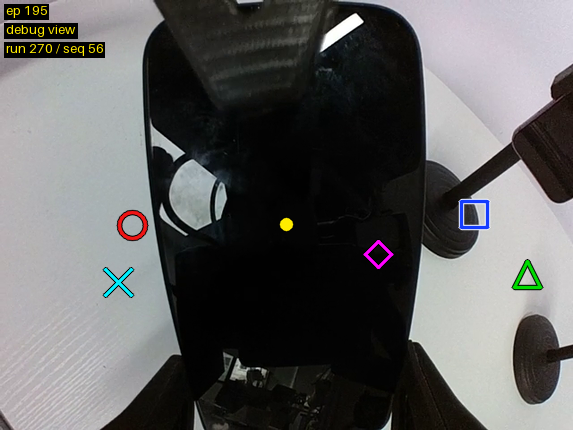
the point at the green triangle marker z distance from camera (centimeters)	31.8
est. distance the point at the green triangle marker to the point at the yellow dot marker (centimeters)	41.9
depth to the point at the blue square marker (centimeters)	29.9
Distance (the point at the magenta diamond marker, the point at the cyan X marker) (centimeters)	16.6
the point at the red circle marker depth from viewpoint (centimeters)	19.7
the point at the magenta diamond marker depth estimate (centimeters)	7.9
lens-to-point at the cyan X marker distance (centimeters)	17.7
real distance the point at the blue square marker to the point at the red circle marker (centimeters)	33.6
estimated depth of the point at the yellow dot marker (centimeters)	7.7
